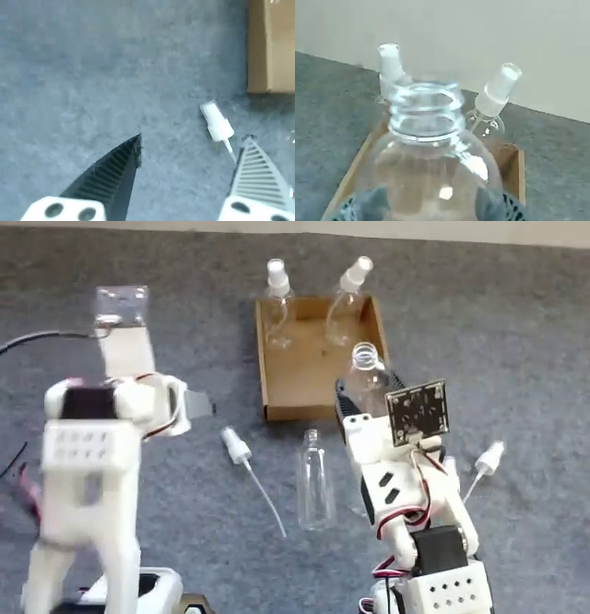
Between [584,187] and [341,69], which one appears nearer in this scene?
[584,187]

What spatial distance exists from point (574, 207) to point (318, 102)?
32.9 centimetres

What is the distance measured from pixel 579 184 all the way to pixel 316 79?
36.9 centimetres

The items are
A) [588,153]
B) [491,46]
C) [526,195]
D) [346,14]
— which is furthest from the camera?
[346,14]

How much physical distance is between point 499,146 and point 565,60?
18.3 cm

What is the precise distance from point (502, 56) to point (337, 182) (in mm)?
260

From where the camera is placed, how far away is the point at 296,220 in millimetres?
293

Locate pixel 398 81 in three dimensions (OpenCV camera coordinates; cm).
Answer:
(-3.6, -2.3, 27.3)

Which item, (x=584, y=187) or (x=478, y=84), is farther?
(x=478, y=84)

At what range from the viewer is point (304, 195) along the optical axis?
315 millimetres

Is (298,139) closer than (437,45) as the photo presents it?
Yes

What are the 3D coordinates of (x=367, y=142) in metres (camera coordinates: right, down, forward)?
(-0.072, 0.030, 0.320)

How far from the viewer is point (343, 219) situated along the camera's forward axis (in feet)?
0.33

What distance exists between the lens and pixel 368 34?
19.34 inches

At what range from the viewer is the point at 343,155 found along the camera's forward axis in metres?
0.36

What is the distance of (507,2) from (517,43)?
0.05m

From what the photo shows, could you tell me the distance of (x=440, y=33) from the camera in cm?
45.8

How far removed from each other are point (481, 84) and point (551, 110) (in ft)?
0.34

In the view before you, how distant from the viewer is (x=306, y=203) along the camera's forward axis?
0.31 m

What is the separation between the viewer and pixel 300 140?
0.38m

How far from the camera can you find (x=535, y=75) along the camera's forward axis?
0.45 metres

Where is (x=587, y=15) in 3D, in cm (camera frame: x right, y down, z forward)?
(16.6, -10.9, 39.3)

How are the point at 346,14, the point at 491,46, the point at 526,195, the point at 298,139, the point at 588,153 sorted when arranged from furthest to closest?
the point at 346,14 → the point at 491,46 → the point at 588,153 → the point at 298,139 → the point at 526,195
